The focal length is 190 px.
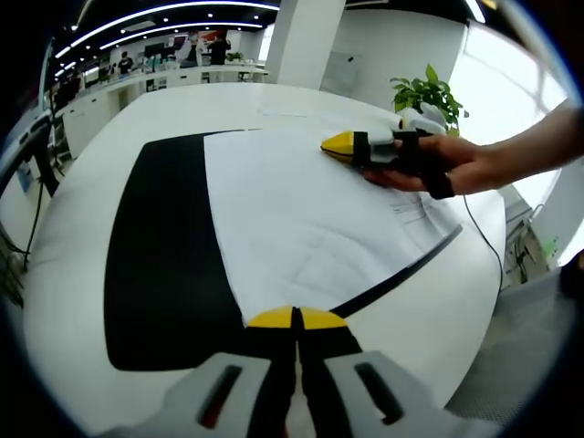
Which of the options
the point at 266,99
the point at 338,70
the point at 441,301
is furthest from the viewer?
the point at 338,70

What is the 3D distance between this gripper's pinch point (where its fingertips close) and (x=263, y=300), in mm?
26

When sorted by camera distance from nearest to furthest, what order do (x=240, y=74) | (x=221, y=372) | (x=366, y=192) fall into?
(x=221, y=372) → (x=366, y=192) → (x=240, y=74)

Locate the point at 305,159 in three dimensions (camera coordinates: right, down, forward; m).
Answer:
(0.015, -0.084, 0.260)

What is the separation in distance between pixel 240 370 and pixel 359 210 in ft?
0.622

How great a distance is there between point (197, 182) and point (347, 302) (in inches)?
7.52

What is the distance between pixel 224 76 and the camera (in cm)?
343.7

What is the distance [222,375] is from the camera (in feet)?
0.148

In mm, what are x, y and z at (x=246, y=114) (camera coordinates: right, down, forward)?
(-108, -239, 384)

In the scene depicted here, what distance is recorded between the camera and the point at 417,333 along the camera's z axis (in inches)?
4.78

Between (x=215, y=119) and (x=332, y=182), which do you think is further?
(x=215, y=119)

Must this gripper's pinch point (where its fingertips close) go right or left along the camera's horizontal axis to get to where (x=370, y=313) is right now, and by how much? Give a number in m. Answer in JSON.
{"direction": "right", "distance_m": 0.058}

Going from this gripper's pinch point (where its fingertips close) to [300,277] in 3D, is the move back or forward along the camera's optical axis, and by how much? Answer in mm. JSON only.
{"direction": "forward", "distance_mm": 24}

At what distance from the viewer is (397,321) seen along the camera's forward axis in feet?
0.422

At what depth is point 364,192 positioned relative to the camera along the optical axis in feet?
0.752

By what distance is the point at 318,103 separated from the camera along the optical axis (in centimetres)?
63.0

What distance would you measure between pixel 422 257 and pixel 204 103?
1.931 feet

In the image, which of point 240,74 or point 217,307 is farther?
point 240,74

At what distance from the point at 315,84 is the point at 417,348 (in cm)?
328.0

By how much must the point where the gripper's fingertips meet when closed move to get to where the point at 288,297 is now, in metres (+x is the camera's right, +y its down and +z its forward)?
(-0.007, -0.004, 0.012)

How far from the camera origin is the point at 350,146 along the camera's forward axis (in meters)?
0.225

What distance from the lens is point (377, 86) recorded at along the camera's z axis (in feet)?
7.146

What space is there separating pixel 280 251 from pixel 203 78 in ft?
15.715

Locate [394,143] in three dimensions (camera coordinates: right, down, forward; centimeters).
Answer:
(12.1, -9.1, 19.7)

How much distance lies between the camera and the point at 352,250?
165 mm

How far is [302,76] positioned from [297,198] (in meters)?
2.973

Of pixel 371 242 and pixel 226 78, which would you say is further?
pixel 226 78
